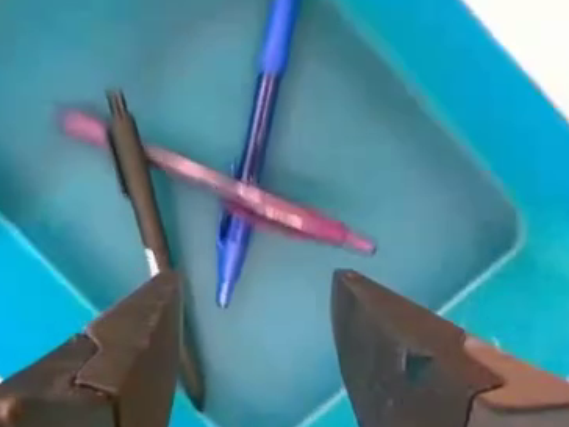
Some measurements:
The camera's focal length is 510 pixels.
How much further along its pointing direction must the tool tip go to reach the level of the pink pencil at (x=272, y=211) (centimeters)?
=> About 9.7 centimeters
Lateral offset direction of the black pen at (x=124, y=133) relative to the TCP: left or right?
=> Left
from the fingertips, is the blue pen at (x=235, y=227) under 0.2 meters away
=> Yes
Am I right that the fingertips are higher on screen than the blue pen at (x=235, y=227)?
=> No
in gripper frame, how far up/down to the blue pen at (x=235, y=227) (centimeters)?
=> Down by 2.5 centimeters
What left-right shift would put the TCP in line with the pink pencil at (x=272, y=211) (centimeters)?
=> Right by 1.1 centimeters
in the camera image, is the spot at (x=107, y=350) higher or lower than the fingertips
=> Lower
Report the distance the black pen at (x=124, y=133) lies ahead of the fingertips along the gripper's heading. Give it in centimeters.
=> About 10.6 centimeters
